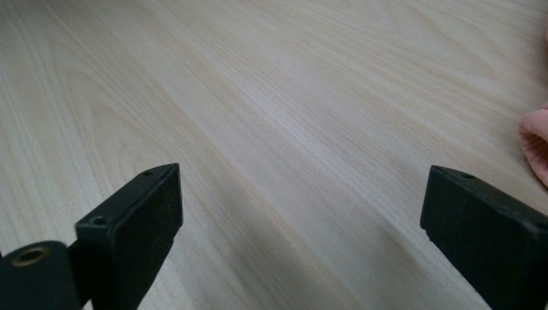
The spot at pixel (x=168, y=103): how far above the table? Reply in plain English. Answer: Its height is 0 mm.
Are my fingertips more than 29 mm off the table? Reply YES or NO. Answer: NO.
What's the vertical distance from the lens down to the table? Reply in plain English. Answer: It's 121 mm up.
